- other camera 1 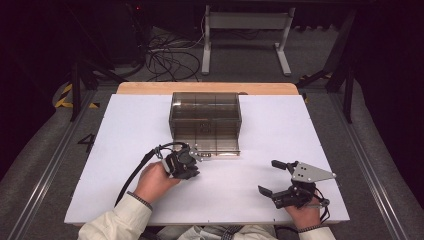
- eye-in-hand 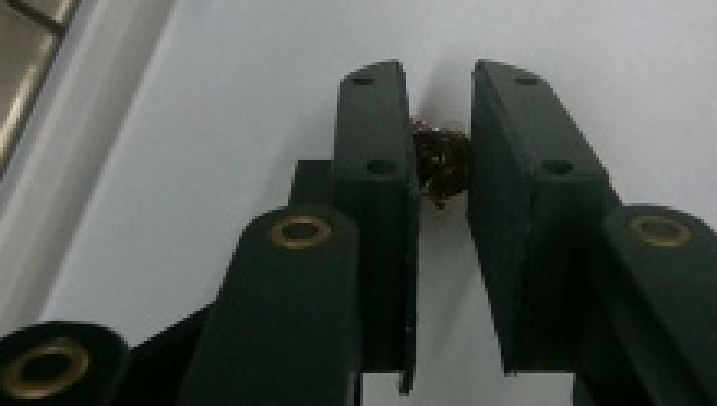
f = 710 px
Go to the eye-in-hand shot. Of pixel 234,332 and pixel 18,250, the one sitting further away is pixel 18,250.
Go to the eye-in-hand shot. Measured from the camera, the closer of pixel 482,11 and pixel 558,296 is pixel 558,296.
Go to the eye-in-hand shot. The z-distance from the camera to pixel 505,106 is 3.7 inches.
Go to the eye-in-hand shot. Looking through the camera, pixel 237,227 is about 4.7 inches away.
